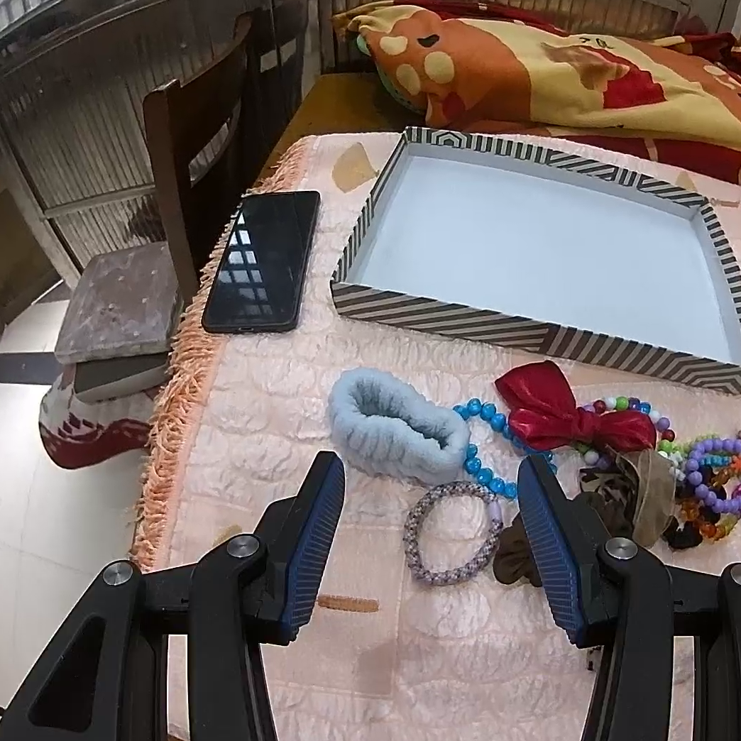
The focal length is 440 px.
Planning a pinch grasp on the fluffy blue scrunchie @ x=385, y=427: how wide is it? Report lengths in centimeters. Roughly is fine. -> About 5 centimeters.
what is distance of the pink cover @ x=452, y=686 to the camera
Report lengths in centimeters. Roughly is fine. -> About 18 centimeters.
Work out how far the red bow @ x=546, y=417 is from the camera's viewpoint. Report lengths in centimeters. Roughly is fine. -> About 25 centimeters.
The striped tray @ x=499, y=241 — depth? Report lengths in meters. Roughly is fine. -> About 0.36 meters.
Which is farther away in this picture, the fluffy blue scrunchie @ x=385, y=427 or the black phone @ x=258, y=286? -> The black phone.
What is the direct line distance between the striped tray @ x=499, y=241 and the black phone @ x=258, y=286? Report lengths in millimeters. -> About 199 millimeters.
